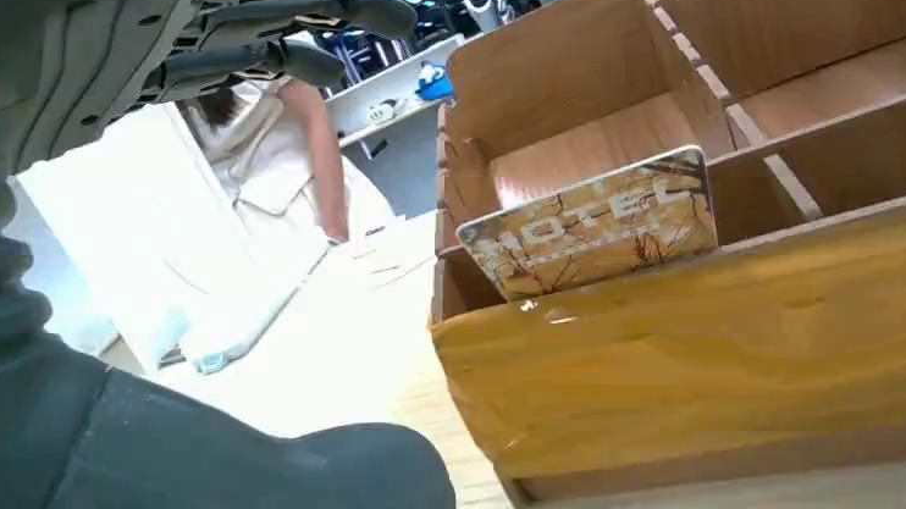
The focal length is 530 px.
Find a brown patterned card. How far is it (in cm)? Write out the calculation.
Position in the image: (623, 222)
Edge pixels: (484, 270), (709, 195)
Apparent size = sqrt((709 - 484)**2 + (270 - 195)**2) = 237 px
Real size ~ 5.4 cm
Depth = focal length * real size / apparent size = 530 * 5.4 / 237 = 12.1 cm
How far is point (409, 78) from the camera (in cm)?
230.4
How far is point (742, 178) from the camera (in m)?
0.144
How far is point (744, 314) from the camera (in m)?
0.126
